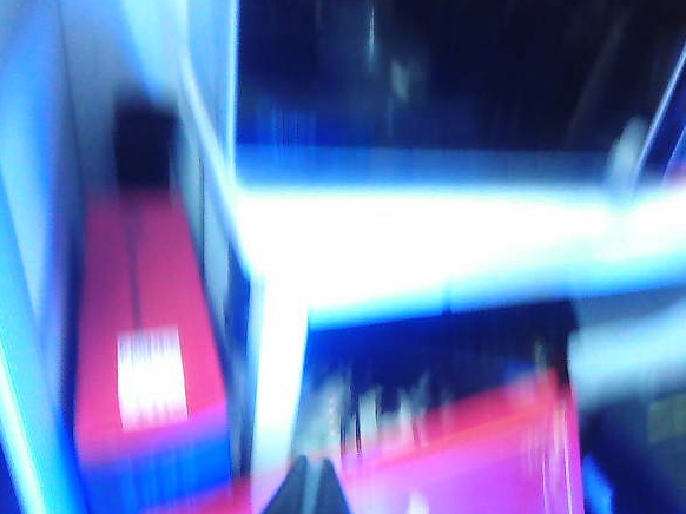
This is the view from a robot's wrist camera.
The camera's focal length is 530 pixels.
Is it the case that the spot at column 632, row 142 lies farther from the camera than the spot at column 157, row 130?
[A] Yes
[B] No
B
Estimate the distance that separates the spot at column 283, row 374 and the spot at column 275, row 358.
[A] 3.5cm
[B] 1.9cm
B
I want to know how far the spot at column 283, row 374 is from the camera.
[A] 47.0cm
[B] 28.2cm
A
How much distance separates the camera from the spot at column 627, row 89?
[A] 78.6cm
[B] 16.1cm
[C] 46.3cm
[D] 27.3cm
C
